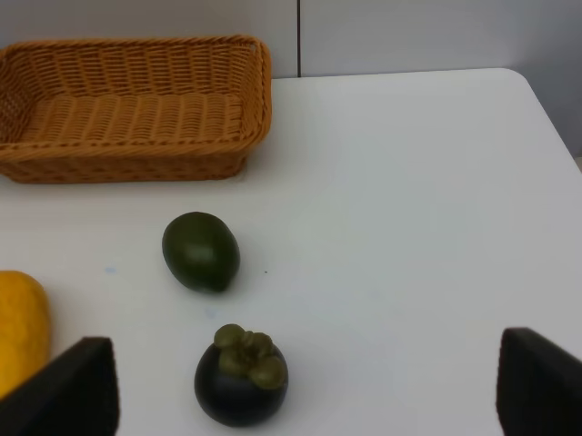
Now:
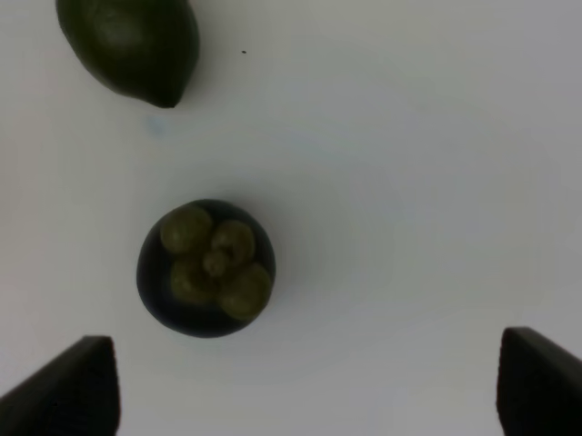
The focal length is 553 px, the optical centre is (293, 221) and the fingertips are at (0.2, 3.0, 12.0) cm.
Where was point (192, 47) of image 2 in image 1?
[235, 258]
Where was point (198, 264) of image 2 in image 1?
[236, 352]
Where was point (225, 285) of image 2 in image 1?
[254, 367]
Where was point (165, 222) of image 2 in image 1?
[218, 333]
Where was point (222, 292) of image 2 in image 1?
[252, 371]
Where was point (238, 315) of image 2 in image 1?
[263, 384]
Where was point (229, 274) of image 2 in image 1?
[257, 360]
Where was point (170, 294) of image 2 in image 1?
[217, 380]
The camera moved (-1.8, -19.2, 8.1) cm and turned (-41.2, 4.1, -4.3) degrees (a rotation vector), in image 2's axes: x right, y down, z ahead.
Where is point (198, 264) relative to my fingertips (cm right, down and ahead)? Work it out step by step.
In image 1: (236, 352)
Lens distortion: small
Corrected for the turn = (236, 352) rotated by (41.2, -4.1, 4.3) degrees = (192, -80)
Shift in y = -80 − 264 = -344 px
Pixels from centre = -80 − 221 = -301 px
Depth = (focal length × move down − pixels from centre × move ahead) ÷ shift = (553 × (-19.2) − (-301) × 8.1) ÷ (-344) = (-10617.6 − (-2438.1)) ÷ (-344) = -8179.5 ÷ (-344) = 23.8 cm
Right of the camera = (x − centre x) × depth ÷ focal length = (198 − 293) × 23.8 ÷ 553 = -4.1 cm
Down from the camera = (y − centre y) × depth ÷ focal length = (264 − 221) × 23.8 ÷ 553 = 1.9 cm
Offset = (right, down, depth) − fingertips = (-4.1, 1.9, 23.8) − (0.2, 3.0, 12.0) = (-4.3, -1.1, 11.8) cm
Between the fingers? no
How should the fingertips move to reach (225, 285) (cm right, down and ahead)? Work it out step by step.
In image 1: (254, 367)
Lens distortion: small
Corrected for the turn = (254, 367) rotated by (41.2, -4.1, 4.3) degrees = (212, -60)
Shift in y = -60 − 285 = -345 px
Pixels from centre = -60 − 221 = -281 px
Depth = (focal length × move down − pixels from centre × move ahead) ÷ shift = (553 × (-19.2) − (-281) × 8.1) ÷ (-345) = (-10617.6 − (-2276.1)) ÷ (-345) = -8341.5 ÷ (-345) = 24.2 cm
Right of the camera = (x − centre x) × depth ÷ focal length = (225 − 293) × 24.2 ÷ 553 = -3.0 cm
Down from the camera = (y − centre y) × depth ÷ focal length = (285 − 221) × 24.2 ÷ 553 = 2.8 cm
Offset = (right, down, depth) − fingertips = (-3.0, 2.8, 24.2) − (0.2, 3.0, 12.0) = (-3.2, -0.2, 12.2) cm
Between the fingers? no
